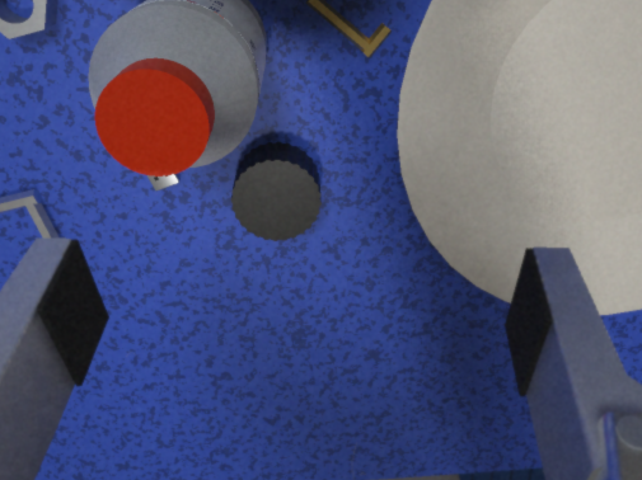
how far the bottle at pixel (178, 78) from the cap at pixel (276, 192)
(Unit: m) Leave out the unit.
0.114
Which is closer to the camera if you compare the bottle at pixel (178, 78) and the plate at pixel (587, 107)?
bottle
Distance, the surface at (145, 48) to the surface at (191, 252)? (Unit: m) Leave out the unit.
0.150
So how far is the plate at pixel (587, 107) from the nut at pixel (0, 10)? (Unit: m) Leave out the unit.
0.253
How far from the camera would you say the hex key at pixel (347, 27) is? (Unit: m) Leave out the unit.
0.257
